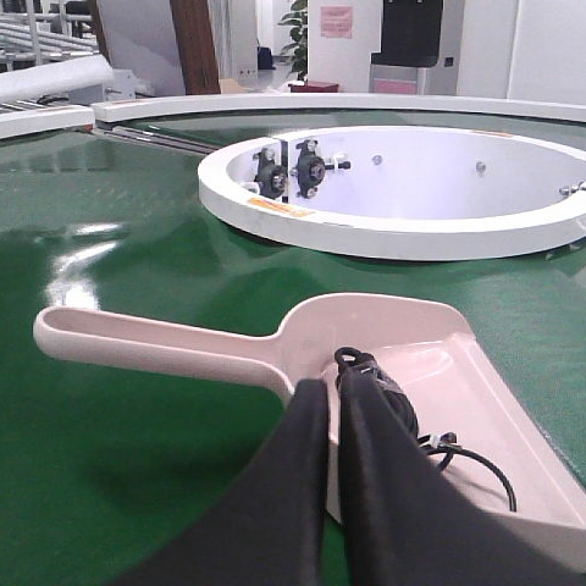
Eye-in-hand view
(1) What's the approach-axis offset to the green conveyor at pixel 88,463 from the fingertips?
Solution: 7.2 in
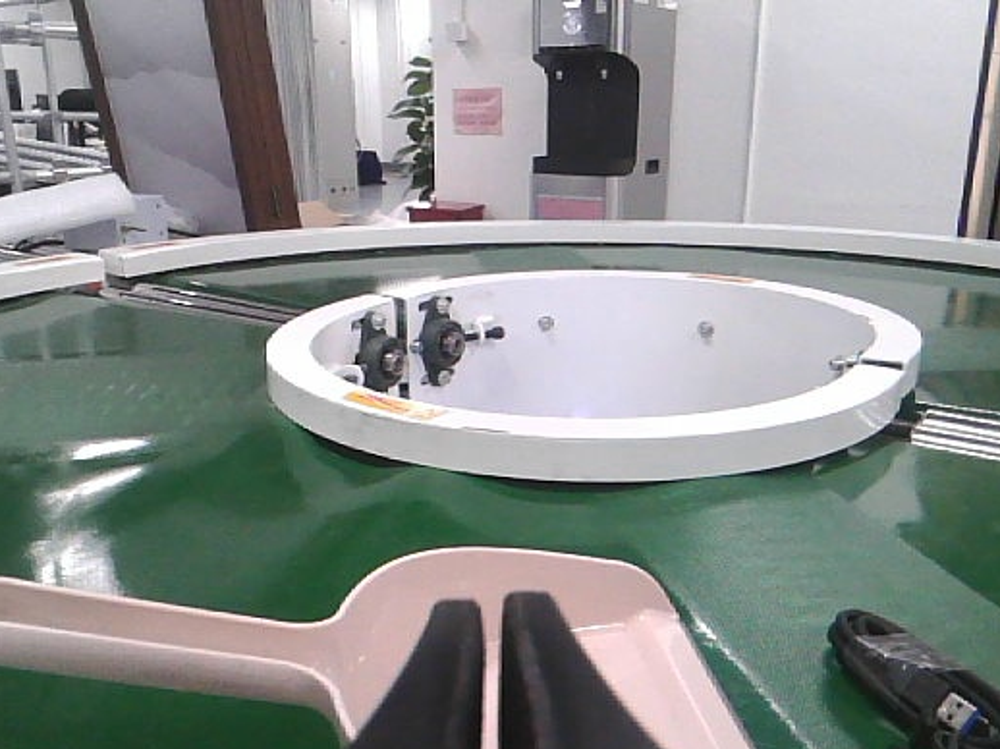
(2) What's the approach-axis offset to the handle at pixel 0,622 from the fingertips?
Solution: 6.3 in
